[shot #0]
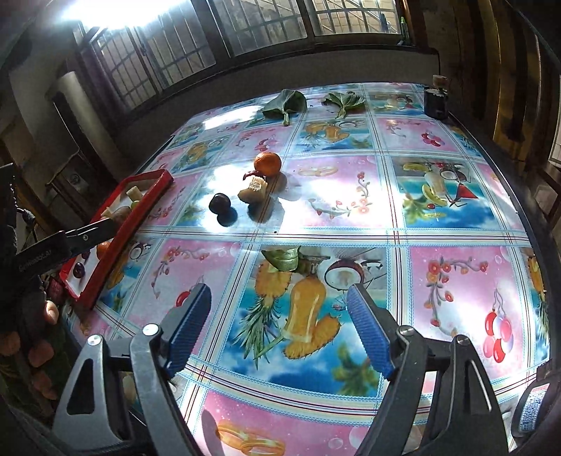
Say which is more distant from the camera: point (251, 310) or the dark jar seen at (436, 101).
dark jar seen at (436, 101)
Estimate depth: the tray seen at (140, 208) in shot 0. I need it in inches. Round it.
12
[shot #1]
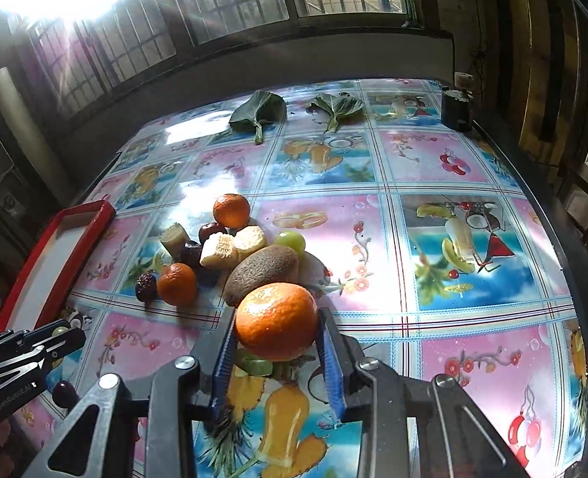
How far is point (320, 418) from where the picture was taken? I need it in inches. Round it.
5
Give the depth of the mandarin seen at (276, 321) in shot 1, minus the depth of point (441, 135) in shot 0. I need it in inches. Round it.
-6
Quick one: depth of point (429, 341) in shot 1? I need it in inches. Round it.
6
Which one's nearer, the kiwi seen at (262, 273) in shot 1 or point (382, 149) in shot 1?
kiwi seen at (262, 273) in shot 1
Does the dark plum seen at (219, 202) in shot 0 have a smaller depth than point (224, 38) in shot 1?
Yes.
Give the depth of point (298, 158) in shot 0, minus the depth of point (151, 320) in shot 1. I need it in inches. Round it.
4
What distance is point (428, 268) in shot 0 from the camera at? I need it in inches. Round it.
6
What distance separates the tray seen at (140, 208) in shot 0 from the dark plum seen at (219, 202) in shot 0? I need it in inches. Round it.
7
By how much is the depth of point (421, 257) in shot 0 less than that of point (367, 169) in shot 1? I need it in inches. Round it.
5
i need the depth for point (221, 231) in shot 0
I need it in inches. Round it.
10
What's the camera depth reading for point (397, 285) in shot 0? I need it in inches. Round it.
6
